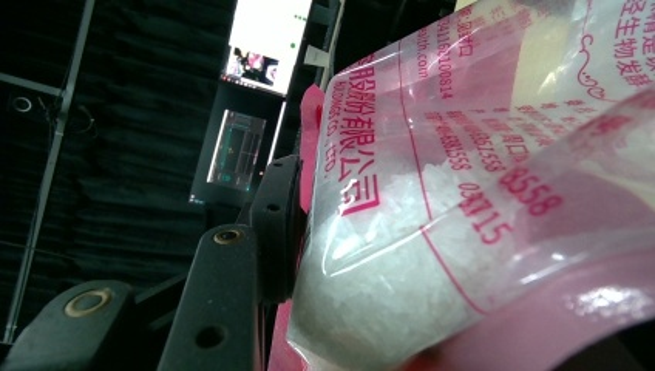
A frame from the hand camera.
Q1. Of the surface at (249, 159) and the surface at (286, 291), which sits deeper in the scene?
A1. The surface at (249, 159).

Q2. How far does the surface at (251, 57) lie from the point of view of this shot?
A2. Approx. 152 cm.

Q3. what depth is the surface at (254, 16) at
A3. Approx. 150 cm.

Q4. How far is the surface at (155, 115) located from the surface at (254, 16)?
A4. Approx. 73 cm.

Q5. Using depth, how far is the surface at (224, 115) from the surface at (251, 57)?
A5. Approx. 29 cm.

